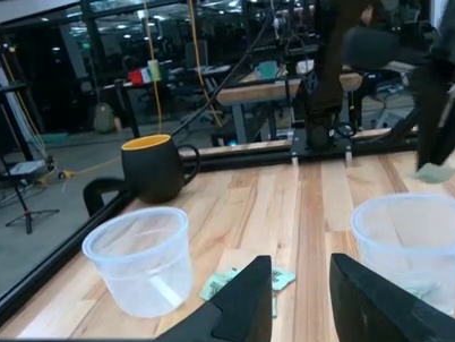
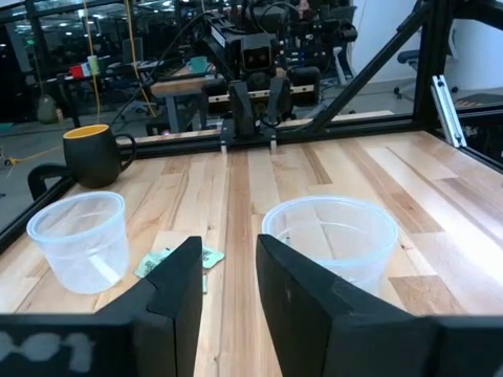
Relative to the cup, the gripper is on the right.
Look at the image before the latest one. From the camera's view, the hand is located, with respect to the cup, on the left.
